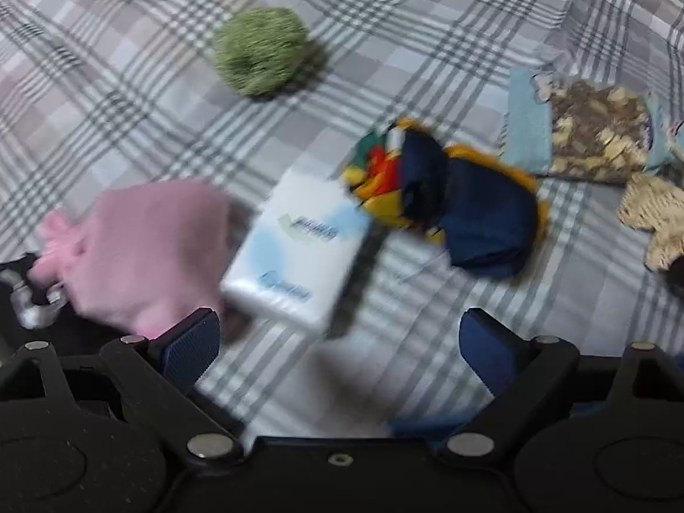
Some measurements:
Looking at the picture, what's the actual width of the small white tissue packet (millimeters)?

49

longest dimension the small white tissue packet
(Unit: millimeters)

70

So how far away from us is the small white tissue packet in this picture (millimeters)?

193

